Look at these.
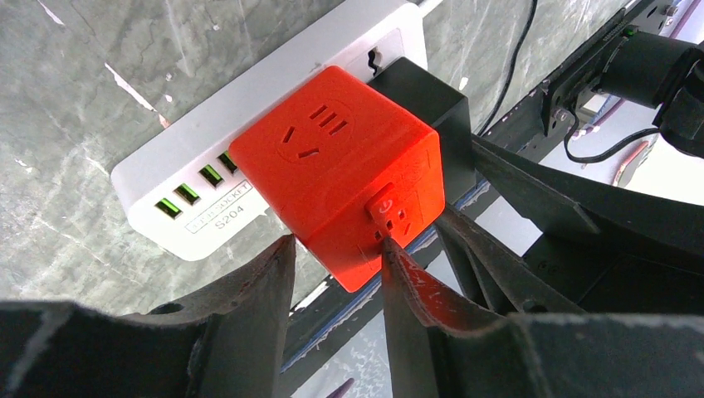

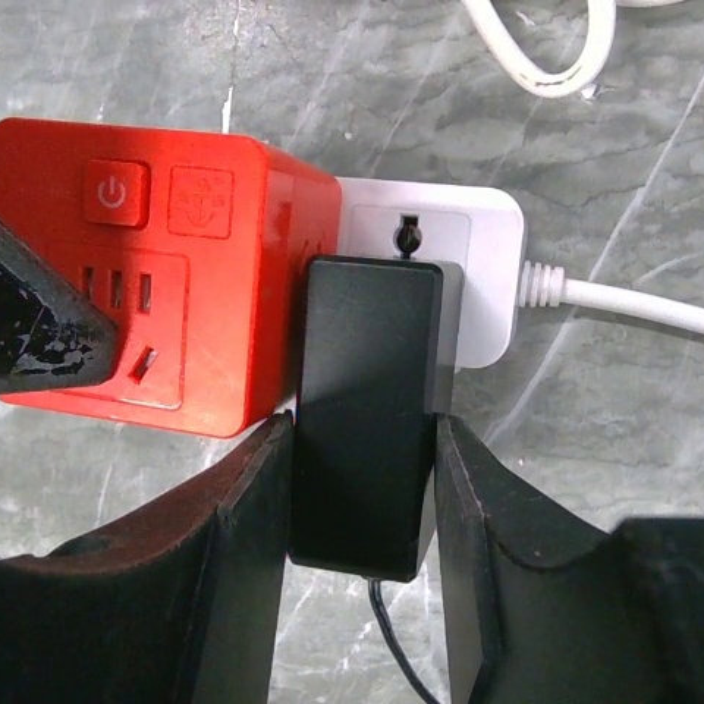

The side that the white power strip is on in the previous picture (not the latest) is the left.
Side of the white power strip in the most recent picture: right.
